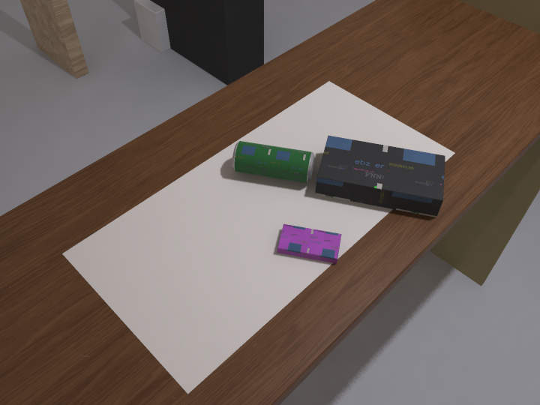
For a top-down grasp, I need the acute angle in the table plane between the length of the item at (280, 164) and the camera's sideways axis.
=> Approx. 12 deg.
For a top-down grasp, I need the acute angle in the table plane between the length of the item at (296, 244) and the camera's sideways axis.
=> Approx. 12 deg.
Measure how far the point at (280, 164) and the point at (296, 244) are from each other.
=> Approx. 14.5 centimetres.
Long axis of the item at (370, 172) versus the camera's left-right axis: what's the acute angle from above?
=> Approx. 14 deg.
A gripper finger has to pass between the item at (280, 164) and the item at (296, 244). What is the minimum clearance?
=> Approx. 9.2 centimetres.
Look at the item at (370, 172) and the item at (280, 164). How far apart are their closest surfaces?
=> Approx. 1.2 centimetres.
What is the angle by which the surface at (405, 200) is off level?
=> Approx. 90 deg.
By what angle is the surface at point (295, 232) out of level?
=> Approx. 0 deg.
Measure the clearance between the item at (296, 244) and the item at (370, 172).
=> Approx. 8.1 centimetres.
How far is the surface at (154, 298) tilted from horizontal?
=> Approx. 0 deg.
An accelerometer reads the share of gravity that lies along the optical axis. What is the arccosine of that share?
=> Approx. 41 deg.
